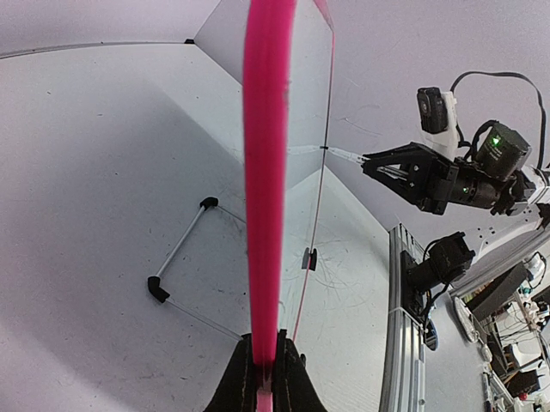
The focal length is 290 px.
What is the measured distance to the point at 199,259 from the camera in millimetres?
299

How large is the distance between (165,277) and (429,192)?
0.305 m

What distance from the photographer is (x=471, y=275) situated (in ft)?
2.282

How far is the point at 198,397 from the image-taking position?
7.99 inches

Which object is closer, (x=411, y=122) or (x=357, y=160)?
(x=357, y=160)

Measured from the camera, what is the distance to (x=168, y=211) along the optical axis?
309mm

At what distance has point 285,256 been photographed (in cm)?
39.3

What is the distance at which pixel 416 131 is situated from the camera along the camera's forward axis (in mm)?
613

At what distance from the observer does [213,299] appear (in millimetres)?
279

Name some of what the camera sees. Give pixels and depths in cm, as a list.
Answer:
- whiteboard [265,172]: 4.6 cm

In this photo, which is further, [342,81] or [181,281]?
[342,81]

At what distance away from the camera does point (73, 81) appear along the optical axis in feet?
1.054

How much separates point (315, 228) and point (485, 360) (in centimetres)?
78.4

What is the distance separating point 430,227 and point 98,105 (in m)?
0.777

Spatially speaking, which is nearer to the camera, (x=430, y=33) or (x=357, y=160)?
(x=357, y=160)

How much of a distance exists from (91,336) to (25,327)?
0.176ft

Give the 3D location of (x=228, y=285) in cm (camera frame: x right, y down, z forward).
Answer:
(-4.2, 9.0, 30.2)

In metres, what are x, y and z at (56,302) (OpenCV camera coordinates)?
(-0.164, 0.079, 0.176)
